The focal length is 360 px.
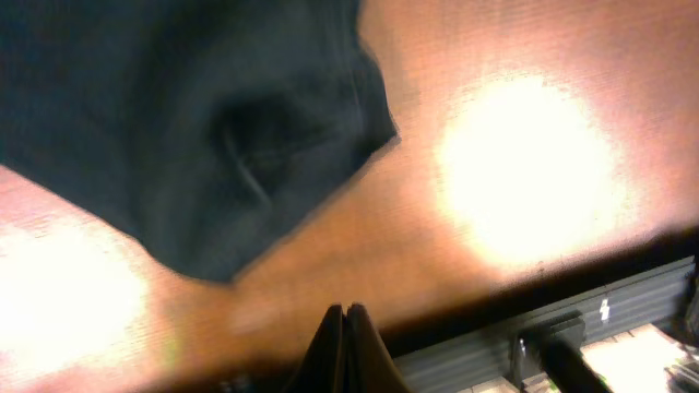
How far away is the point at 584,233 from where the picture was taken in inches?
8.49

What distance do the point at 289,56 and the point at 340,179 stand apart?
57 mm

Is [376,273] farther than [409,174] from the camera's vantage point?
Yes

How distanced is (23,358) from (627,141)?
327mm

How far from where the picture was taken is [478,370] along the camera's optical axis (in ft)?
0.74

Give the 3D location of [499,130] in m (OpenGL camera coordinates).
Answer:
(0.071, 0.032, -0.169)

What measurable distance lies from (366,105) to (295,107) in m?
0.03

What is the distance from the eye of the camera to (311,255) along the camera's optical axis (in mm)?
179

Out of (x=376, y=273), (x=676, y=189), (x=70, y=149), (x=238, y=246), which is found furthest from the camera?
(x=676, y=189)

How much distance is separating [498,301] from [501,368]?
0.04 meters

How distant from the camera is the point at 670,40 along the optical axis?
16.6cm

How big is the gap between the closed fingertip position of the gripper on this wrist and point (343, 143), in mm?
83

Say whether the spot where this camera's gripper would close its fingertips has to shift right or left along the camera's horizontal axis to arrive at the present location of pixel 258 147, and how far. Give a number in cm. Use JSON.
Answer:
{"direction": "left", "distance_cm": 3.7}

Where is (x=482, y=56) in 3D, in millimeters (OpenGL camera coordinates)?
(56, 60, -150)

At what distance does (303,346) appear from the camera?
20.8 cm

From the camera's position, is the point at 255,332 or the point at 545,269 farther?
the point at 545,269

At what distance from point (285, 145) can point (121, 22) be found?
0.07 metres

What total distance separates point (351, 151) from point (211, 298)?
4.03 inches

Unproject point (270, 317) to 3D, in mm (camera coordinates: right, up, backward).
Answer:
(-43, -65, -192)

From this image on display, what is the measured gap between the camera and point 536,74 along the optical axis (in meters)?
0.16

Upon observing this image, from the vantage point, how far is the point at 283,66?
0.442 ft

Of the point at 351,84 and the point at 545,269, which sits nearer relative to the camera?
the point at 351,84

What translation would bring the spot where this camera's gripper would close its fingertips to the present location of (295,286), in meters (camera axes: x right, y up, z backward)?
(-0.028, -0.013, -0.091)

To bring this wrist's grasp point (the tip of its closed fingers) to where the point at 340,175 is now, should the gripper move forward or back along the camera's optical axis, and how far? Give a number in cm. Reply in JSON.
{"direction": "forward", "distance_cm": 6.6}

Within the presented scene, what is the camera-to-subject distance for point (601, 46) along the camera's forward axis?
160 mm

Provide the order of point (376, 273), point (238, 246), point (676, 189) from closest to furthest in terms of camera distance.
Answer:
point (238, 246) → point (376, 273) → point (676, 189)

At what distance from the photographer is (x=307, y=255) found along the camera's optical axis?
7.03 inches
